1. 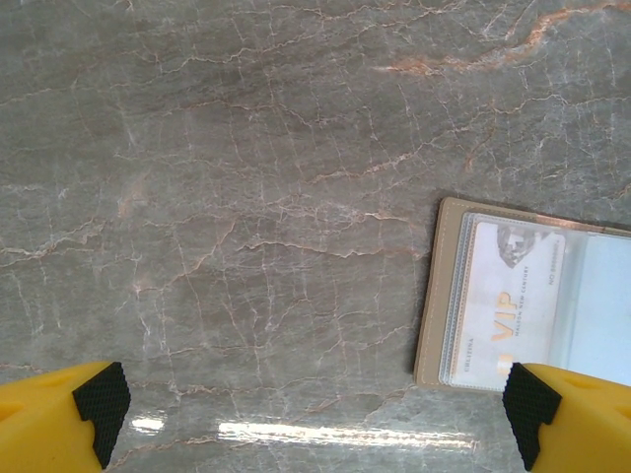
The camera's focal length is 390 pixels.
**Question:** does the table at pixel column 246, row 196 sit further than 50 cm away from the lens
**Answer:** No

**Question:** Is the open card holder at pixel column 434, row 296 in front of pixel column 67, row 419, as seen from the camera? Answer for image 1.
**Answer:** No

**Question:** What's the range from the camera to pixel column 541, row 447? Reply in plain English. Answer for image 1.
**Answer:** Roughly 8.1 cm from the viewpoint.

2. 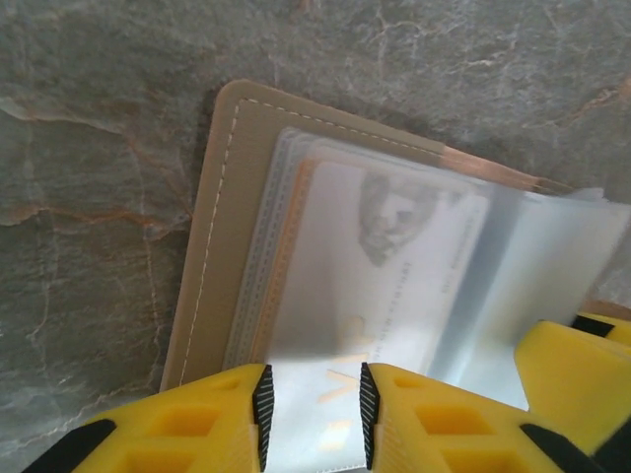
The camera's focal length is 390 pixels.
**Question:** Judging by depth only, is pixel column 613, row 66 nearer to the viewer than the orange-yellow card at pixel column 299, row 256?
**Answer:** No

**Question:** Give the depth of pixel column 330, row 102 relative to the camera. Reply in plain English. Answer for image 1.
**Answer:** Close to 20.5 cm.

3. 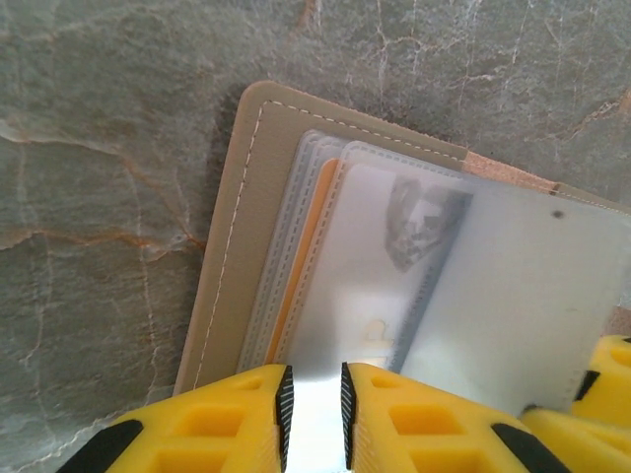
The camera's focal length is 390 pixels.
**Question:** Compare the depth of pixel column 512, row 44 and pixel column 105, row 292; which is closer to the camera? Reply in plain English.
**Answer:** pixel column 105, row 292

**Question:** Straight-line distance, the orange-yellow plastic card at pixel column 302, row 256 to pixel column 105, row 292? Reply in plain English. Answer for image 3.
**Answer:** About 4.1 cm, straight-line.

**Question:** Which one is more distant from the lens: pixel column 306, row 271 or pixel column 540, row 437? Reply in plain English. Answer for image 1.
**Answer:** Pixel column 306, row 271 is more distant.

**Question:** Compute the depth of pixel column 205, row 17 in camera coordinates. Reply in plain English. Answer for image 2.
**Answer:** Looks like 7.3 cm.

